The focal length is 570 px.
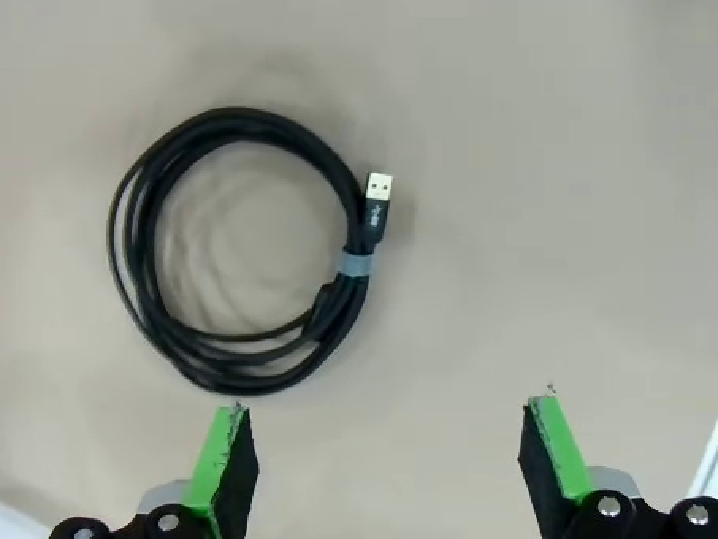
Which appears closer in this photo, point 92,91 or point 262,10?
point 262,10

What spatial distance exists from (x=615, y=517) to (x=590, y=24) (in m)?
0.258

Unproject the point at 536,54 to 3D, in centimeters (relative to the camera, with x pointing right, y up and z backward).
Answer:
(9.1, 11.2, -27.5)

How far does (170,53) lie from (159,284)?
0.136m

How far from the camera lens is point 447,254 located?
30.0 centimetres

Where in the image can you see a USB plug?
(379, 186)

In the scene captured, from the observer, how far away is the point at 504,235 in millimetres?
293

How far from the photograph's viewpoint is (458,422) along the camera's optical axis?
0.315 metres

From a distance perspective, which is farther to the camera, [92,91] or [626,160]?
[92,91]

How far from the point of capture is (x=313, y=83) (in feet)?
0.971

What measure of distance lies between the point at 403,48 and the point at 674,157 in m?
0.156

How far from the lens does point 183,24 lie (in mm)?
302

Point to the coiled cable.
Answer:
(241, 248)

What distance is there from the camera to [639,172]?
275 mm

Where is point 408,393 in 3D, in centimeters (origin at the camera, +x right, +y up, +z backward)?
(2.7, -7.0, -31.7)

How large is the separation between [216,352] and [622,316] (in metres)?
0.231

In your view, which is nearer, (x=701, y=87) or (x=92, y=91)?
(x=701, y=87)

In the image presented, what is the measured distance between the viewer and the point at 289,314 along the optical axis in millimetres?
320

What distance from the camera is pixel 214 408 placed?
33.9 centimetres
